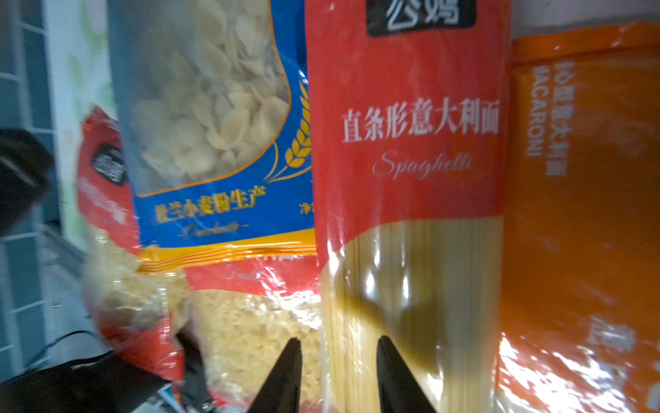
How far left/right, up/down and in/out from the fingertips is the orange macaroni bag at (589, 179)? [cm]
right 9.6, then up 6.0, then forward 2.1
Which direction and how far sideways to align the fingertips with the red spaghetti pack at (411, 125)? [cm]
right 2.6
How far should the end effector advance along its axis to be level with the red spaghetti pack at (411, 125)? [cm] Just the number.
2.0
According to the camera on the gripper, do we move up or down to point at the red spaghetti pack at (411, 125)?
up
